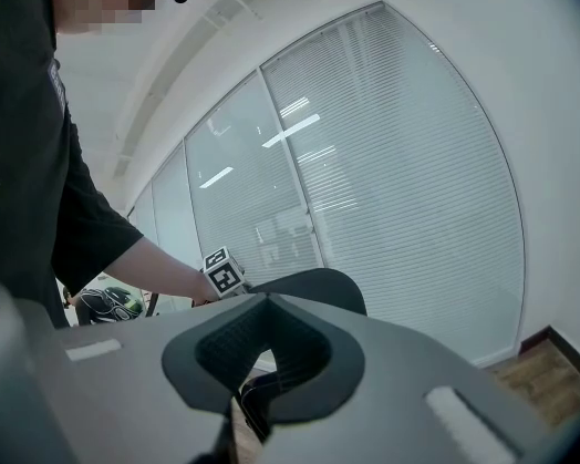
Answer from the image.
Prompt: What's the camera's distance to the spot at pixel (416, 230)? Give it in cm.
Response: 71.5

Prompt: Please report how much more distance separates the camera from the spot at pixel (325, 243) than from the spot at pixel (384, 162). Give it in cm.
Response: 19.7

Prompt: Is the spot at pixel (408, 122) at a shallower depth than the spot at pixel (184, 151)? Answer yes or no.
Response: Yes

